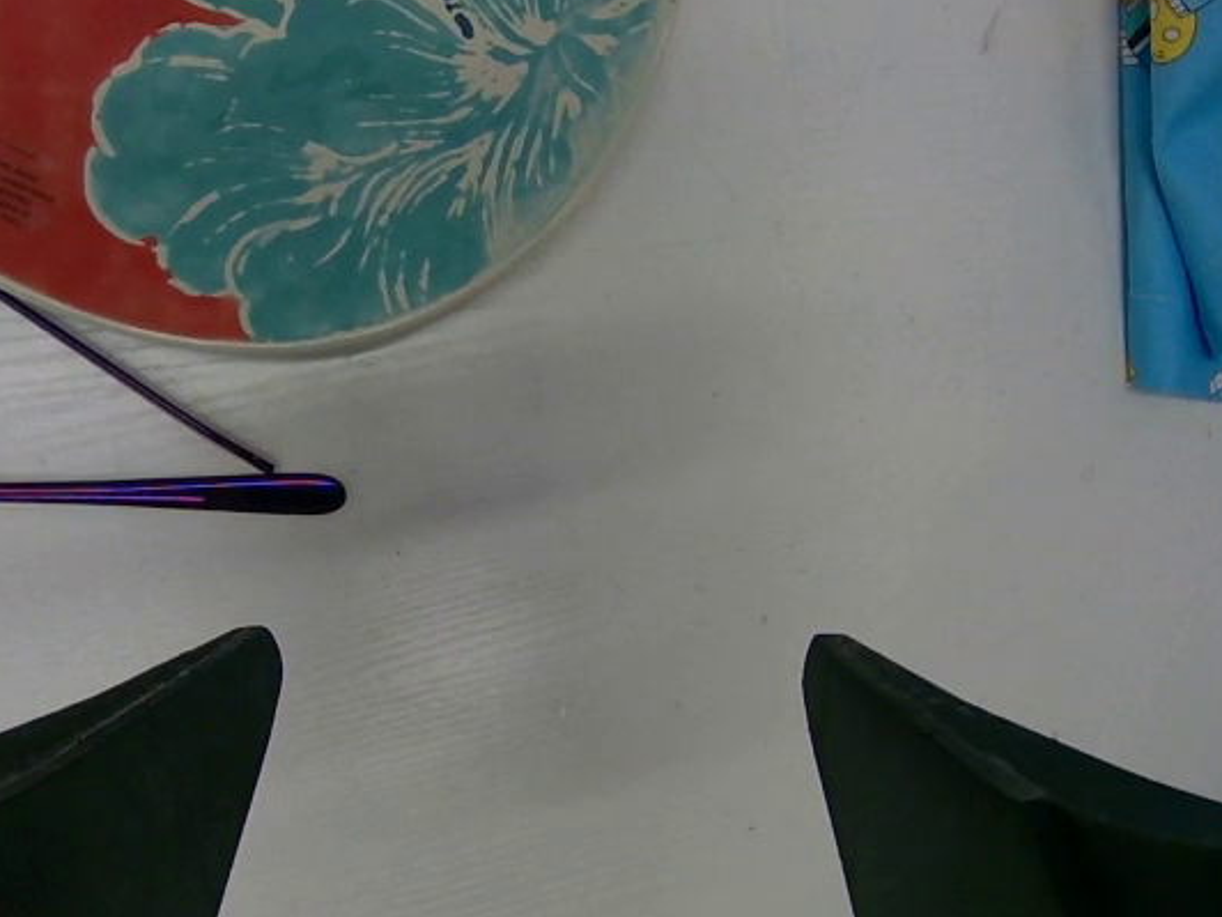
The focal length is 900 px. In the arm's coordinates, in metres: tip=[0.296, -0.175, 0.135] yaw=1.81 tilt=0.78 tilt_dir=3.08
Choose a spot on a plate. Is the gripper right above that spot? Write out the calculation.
Plate: pixel (311, 143)
Going straight down, the gripper lands at: (443, 548)
Gap right in the picture ≈ -0.034 m
Gap up in the picture ≈ 0.105 m
Picture right, in the arm's axes = (cos(yaw), sin(yaw)) = (cos(1.81), sin(1.81)) = (-0.237, 0.972)
Picture up, in the arm's axes = (-sin(yaw), cos(yaw)) = (-0.972, -0.237)
Move = gap right × picture right + gap up × picture up = -0.034 × (-0.237, 0.972) + 0.105 × (-0.972, -0.237) = (-0.094, -0.058) m
New position = tip + move = (0.296, -0.175) + (-0.094, -0.058) = (0.202, -0.233) m
Distance to move = √((-0.094)² + (-0.058)²) = 0.110 m
Lined up (within 0.02 m)? 0.110 ≥ 0.02, so no
